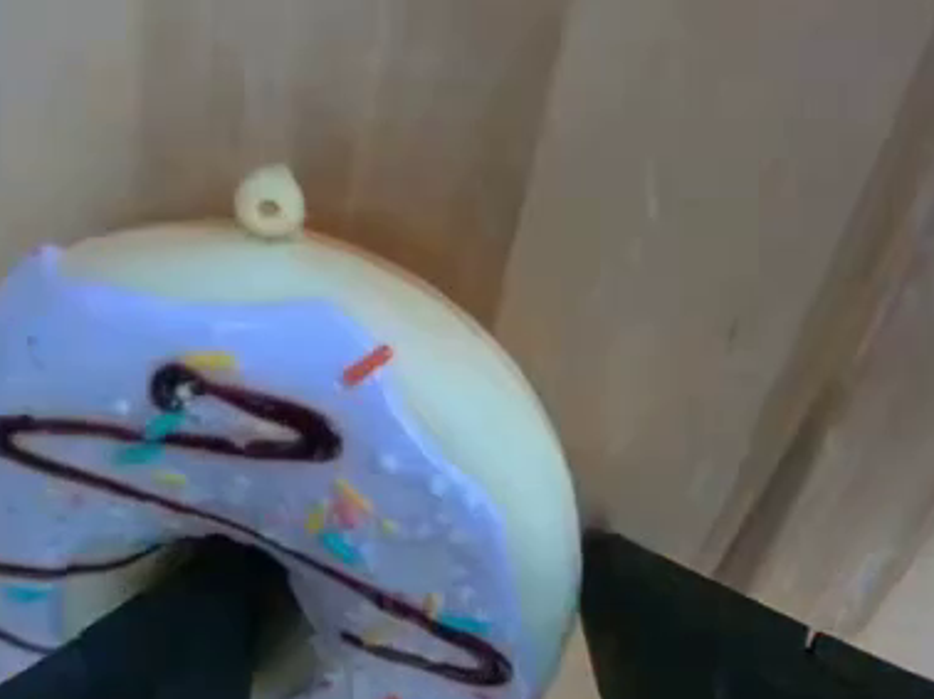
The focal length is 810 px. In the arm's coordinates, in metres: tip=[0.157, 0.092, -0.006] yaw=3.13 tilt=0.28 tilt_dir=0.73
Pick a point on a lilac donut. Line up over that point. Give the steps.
Lilac donut: at (408, 524)
Going straight down, the gripper lands at: (439, 582)
Gap right in the image ≈ -0.002 m
Gap up in the image ≈ 0.023 m
Image right, in the arm's axes = (cos(yaw), sin(yaw)) = (cos(3.13), sin(3.13)) = (-1.000, 0.012)
Image up, in the arm's axes = (-sin(yaw), cos(yaw)) = (-0.012, -1.000)
Move = gap right × image right + gap up × image up = -0.002 × (-1.000, 0.012) + 0.023 × (-0.012, -1.000) = (0.002, -0.023) m
New position = tip + move = (0.157, 0.092) + (0.002, -0.023) = (0.159, 0.069) m
Distance to move = √(0.002² + (-0.023)²) = 0.023 m
Lined up before the move (within 0.02 m)? 0.023 ≥ 0.02, so no
